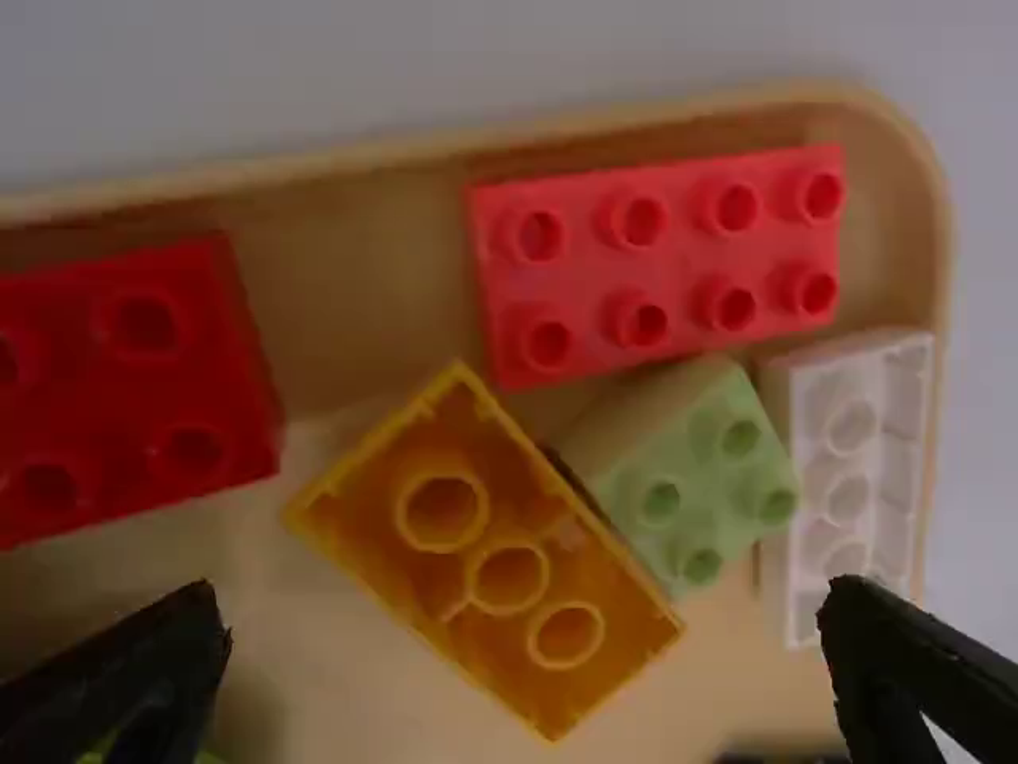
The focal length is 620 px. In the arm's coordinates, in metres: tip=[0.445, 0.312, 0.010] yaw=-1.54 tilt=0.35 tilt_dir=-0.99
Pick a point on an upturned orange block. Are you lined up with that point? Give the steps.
Upturned orange block: pixel (495, 549)
Going straight down, the gripper lands at: (521, 605)
Offset right in the image: about -0.004 m
Offset up in the image: about 0.009 m
Image right, in the arm's axes = (cos(yaw), sin(yaw)) = (cos(-1.54), sin(-1.54)) = (0.031, -1.000)
Image up, in the arm's axes = (-sin(yaw), cos(yaw)) = (1.000, 0.031)
Move = offset right * image right + offset up * image up = -0.004 * (0.031, -1.000) + 0.009 * (1.000, 0.031) = (0.009, 0.004) m
Target = tip + move = (0.445, 0.312) + (0.009, 0.004) = (0.454, 0.316) m
Length of the move = sqrt(0.009^2 + 0.004^2) = 0.010 m
Lined up (within 0.02 m)? 0.010 < 0.02, so yes
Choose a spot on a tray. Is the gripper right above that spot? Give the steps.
Tray: pixel (368, 239)
Going straight down, the gripper lands at: (521, 605)
Offset right in the image: about -0.017 m
Offset up in the image: about 0.055 m
Image right, in the arm's axes = (cos(yaw), sin(yaw)) = (cos(-1.54), sin(-1.54)) = (0.031, -1.000)
Image up, in the arm's axes = (-sin(yaw), cos(yaw)) = (1.000, 0.031)
Move = offset right * image right + offset up * image up = -0.017 * (0.031, -1.000) + 0.055 * (1.000, 0.031) = (0.054, 0.019) m
Target = tip + move = (0.445, 0.312) + (0.054, 0.019) = (0.499, 0.331) m
Length of the move = sqrt(0.054^2 + 0.019^2) = 0.057 m
Lined up (within 0.02 m)? 0.057 >= 0.02, so no
